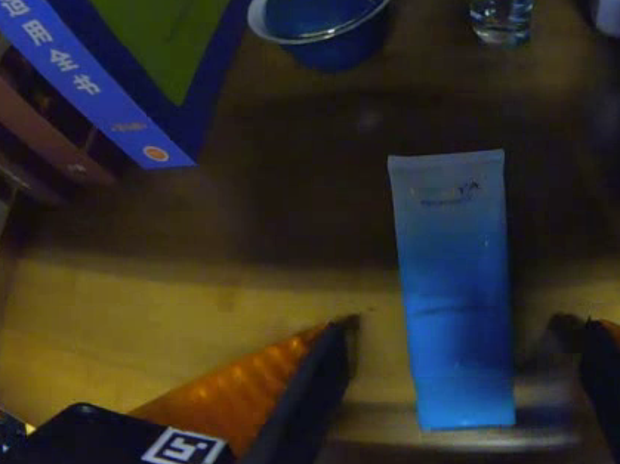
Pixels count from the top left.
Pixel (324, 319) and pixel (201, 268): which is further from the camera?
pixel (201, 268)
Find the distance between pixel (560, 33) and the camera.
21.0 centimeters
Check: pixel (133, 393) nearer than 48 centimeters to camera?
yes
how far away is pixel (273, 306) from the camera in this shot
20.5 centimeters
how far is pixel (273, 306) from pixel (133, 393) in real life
9.2 centimeters
